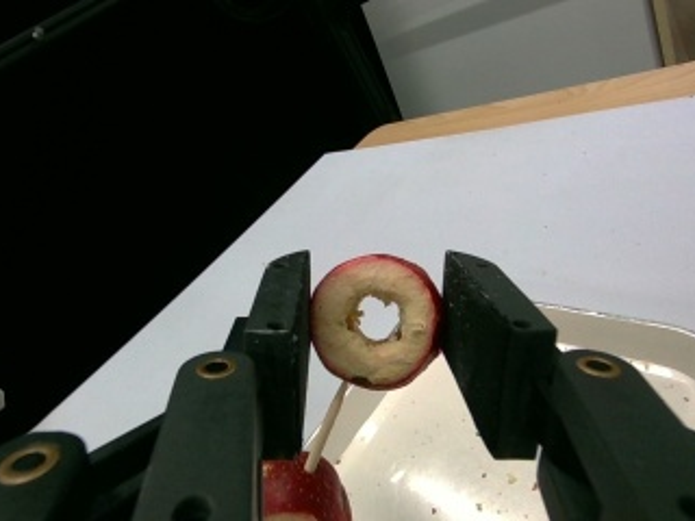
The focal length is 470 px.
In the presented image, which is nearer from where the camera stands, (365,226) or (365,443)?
(365,443)

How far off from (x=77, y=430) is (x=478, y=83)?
60.82 inches

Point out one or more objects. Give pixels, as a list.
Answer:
- ring [335,328]

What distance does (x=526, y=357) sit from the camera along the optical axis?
69 millimetres

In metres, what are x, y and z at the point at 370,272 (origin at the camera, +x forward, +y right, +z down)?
(0.084, 0.004, 0.002)

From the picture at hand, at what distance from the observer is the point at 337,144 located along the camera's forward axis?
1479mm

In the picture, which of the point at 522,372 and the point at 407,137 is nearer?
the point at 522,372

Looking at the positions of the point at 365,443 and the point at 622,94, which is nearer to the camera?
the point at 365,443

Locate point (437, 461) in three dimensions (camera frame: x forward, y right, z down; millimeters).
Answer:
(207, 39, 88)

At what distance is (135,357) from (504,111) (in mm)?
442

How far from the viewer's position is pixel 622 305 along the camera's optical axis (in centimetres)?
22.3

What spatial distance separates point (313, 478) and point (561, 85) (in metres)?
1.582

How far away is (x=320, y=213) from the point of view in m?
0.485

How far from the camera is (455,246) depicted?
12.88 inches

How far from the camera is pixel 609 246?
255 mm

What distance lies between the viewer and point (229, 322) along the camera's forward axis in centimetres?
40.7

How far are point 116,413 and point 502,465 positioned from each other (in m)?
0.323

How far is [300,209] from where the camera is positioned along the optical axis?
524 millimetres
